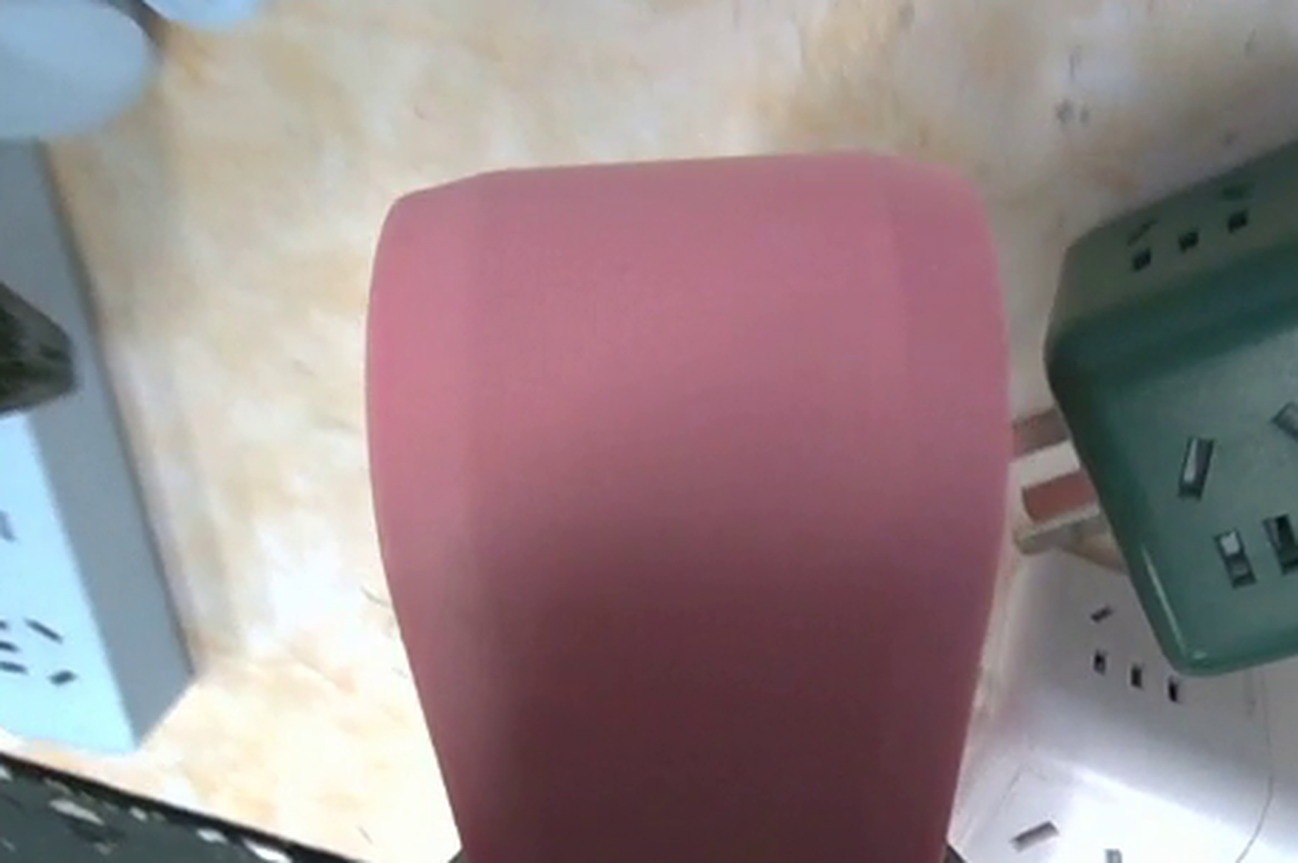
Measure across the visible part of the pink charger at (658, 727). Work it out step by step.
True size: about 2.9 cm
Endpoints: (431, 734), (967, 719)
Apparent size = sqrt((967 - 431)^2 + (734 - 719)^2) = 536 px
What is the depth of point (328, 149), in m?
0.227
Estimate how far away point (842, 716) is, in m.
0.067
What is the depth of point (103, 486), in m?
0.278
